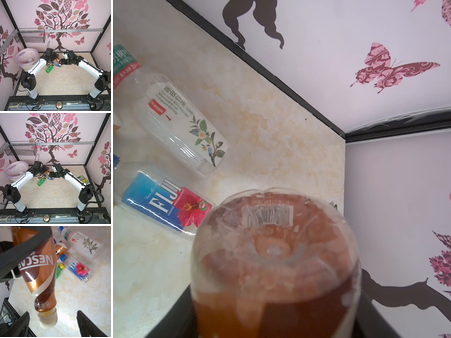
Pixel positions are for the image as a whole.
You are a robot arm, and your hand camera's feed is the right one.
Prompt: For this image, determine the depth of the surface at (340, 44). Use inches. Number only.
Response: 16.1

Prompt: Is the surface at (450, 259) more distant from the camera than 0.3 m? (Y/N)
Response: Y

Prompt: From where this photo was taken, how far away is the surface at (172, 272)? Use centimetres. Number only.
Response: 26.9

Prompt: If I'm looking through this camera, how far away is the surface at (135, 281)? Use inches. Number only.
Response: 9.3

